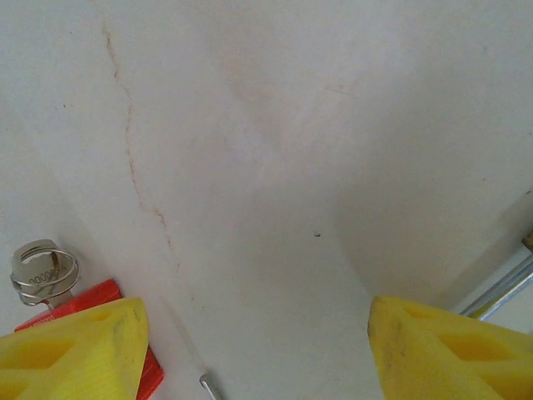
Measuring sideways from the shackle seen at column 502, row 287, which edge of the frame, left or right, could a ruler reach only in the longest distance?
left

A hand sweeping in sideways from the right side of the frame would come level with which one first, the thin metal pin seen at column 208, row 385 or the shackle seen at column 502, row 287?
the shackle

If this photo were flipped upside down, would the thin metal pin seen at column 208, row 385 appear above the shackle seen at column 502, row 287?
yes

